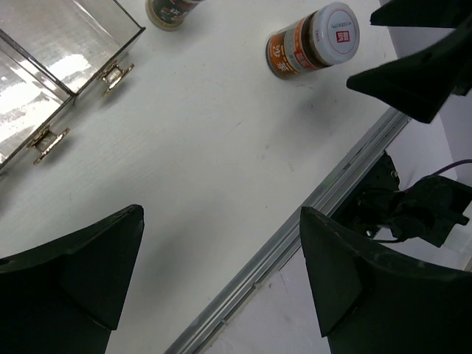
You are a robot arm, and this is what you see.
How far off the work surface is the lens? 12.4 in
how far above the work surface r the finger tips 7.3 in
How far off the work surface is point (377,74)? 6.2 in
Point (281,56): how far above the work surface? 1.2 in
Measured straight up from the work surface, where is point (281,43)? 1.3 in
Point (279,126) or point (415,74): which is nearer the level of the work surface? Point (279,126)
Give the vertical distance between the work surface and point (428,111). 7.3 in
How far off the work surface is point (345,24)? 3.8 in
